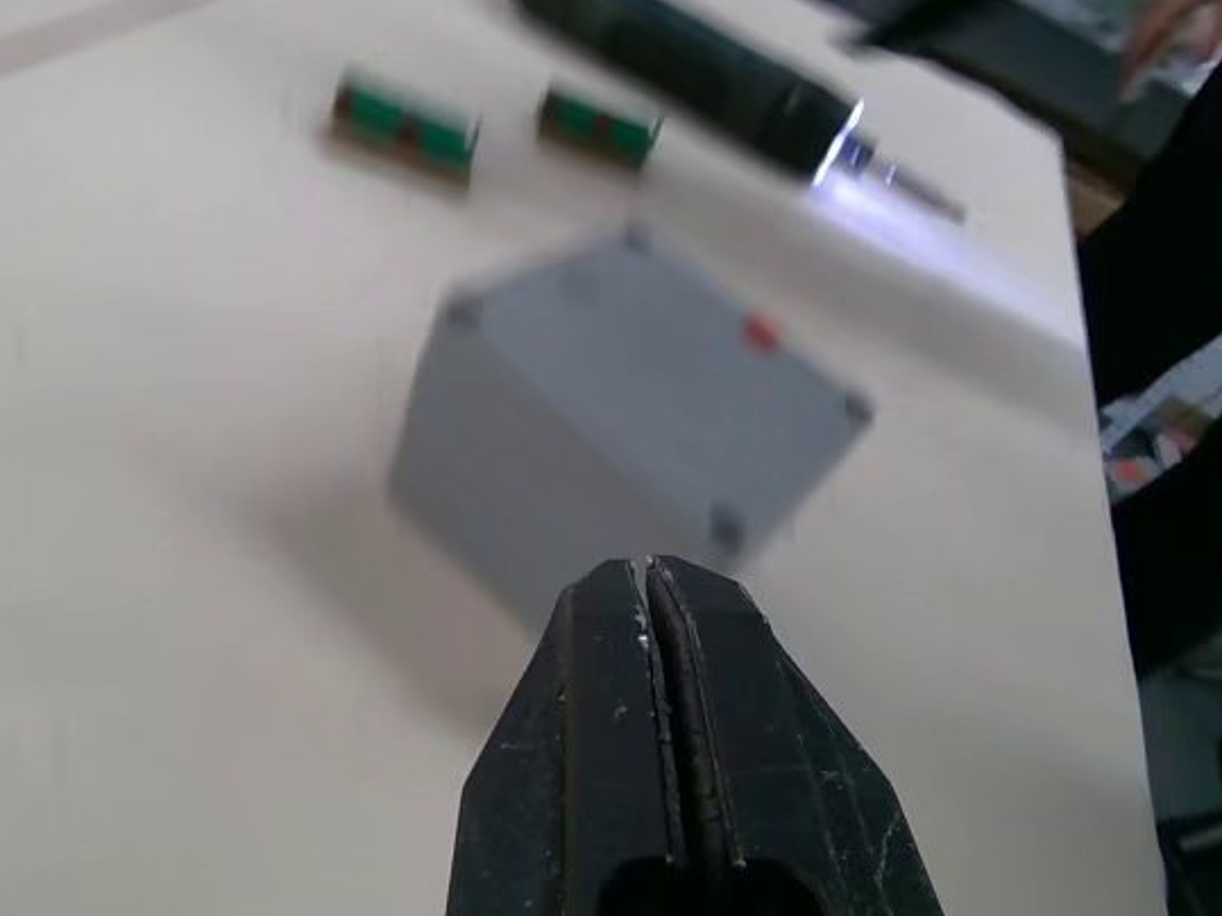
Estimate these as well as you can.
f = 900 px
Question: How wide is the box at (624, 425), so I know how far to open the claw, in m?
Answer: From the image, the width of the box at (624, 425) is estimated at 0.079 meters.

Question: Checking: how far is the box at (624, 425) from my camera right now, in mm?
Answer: The box at (624, 425) sits 179 millimeters from the camera.

